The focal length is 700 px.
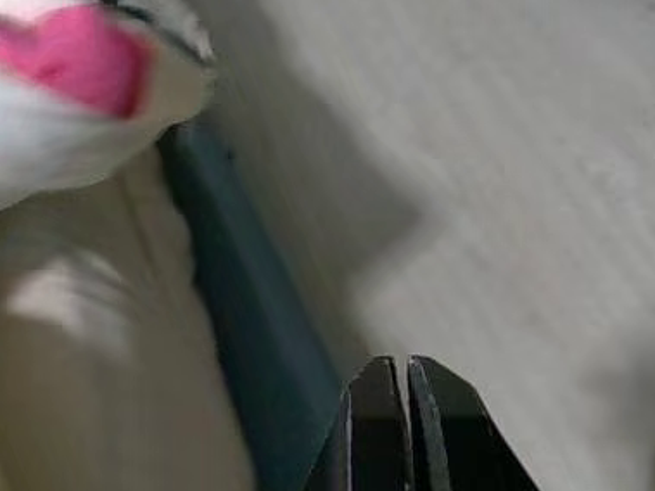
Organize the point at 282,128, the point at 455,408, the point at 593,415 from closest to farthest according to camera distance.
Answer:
the point at 455,408 → the point at 593,415 → the point at 282,128

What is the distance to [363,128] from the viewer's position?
2.735 ft

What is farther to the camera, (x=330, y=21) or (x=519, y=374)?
(x=330, y=21)

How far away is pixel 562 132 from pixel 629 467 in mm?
353

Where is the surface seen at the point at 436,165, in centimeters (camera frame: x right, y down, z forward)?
(11.9, -8.7, 78.3)

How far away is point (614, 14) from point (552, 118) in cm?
15.9

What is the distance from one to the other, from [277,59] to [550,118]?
35.0 centimetres

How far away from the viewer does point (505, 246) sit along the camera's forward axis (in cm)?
71.4

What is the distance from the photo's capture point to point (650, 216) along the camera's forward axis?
0.691m

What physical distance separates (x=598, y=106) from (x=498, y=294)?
0.244 m

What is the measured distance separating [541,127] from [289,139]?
290mm

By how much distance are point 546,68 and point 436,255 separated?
260 mm

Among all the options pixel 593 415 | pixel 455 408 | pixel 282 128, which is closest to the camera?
pixel 455 408

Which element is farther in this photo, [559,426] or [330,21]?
[330,21]

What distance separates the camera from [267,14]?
950 mm

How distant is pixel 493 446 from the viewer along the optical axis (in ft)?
0.263

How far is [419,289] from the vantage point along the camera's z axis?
2.347 feet

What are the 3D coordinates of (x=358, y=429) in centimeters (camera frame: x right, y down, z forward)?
(0.4, 2.2, 8.4)

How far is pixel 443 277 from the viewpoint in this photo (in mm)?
715

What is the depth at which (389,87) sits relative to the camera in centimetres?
85.0

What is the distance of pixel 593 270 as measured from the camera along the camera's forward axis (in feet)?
2.233

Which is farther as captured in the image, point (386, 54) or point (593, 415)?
point (386, 54)

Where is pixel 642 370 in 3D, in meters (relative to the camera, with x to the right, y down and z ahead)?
(0.284, 0.113, 0.629)
